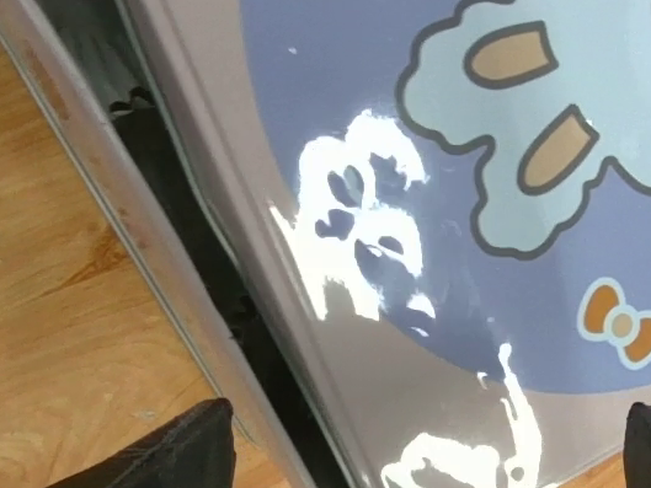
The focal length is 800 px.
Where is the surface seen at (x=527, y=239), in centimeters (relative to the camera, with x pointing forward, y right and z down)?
(16.0, 4.1, -0.1)

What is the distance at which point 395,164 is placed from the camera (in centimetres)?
15.0

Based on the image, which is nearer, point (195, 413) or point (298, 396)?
point (195, 413)

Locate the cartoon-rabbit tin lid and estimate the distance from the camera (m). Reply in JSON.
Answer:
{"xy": [596, 245], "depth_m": 0.166}

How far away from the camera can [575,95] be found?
0.161 meters

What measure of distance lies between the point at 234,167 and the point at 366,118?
0.084ft

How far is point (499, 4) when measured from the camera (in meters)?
0.154

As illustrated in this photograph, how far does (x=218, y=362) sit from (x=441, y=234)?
56 mm

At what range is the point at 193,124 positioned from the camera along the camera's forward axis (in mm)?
140

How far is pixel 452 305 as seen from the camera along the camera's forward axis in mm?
157

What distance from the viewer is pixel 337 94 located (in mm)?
146

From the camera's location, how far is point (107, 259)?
0.199 metres

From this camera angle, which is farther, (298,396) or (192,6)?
(298,396)

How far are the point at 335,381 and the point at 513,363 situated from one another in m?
0.039

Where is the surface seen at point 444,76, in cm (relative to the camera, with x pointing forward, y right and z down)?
(15.2, 2.3, -3.1)

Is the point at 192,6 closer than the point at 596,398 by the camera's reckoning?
Yes

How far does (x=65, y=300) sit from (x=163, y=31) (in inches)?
3.35

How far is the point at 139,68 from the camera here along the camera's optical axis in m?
0.144
